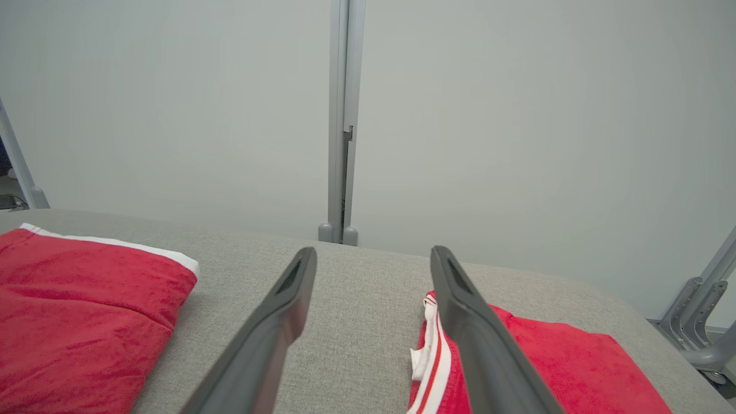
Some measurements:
depth from camera for pixel (531, 203)
Give it in inches. 30.1
Looking at this photo, what's the depth of pixel (527, 106)? Give it in inches. 26.7
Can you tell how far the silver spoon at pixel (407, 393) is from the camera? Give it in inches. Can't see any silver spoon
Is pixel (461, 328) nearer to the camera than the folded red garment at pixel (80, 310), or the other way round? pixel (461, 328)
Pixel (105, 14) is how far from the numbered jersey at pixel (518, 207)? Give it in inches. No numbered jersey in this image
